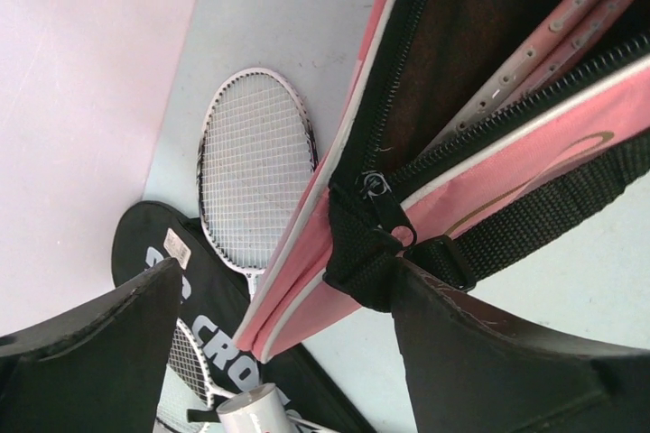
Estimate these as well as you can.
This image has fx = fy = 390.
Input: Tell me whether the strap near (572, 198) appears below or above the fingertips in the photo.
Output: above
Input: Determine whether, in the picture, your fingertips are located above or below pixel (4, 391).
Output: above
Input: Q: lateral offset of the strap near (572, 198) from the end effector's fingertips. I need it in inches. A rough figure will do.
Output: right by 4 in
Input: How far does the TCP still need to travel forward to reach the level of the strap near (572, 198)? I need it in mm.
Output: 6 mm
